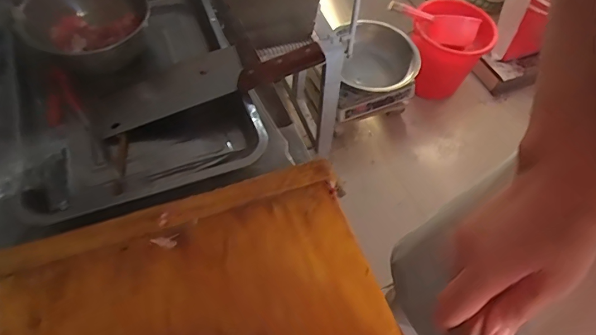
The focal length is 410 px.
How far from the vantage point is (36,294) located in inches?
15.49

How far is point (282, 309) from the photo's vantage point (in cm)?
40.6

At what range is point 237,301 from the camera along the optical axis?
406 millimetres

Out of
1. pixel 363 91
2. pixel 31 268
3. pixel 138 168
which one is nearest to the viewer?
pixel 31 268

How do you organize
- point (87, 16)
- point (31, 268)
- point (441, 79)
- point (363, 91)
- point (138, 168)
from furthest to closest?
point (441, 79) > point (363, 91) > point (87, 16) > point (138, 168) > point (31, 268)

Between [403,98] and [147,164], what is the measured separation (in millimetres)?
1339

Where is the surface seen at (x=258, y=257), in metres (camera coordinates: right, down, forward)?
(-0.041, 0.093, 0.428)

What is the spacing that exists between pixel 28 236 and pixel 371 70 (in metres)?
1.361

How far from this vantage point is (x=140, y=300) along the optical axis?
1.302 feet

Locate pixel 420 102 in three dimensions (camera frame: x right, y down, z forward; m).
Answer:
(0.513, -0.272, 1.725)

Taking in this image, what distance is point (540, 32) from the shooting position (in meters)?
1.825

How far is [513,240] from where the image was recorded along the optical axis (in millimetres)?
285

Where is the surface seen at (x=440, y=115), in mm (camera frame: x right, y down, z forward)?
(609, -220, 1759)

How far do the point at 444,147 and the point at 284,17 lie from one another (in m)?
1.001

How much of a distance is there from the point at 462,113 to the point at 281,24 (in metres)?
1.071

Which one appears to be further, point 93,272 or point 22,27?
point 22,27

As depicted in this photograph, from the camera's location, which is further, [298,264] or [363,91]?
[363,91]

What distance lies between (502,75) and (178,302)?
1.868 metres

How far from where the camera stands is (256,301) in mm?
408

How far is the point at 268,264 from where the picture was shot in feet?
1.398

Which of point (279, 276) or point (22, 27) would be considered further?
point (22, 27)

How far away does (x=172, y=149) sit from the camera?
0.531m

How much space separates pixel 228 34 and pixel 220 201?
359mm
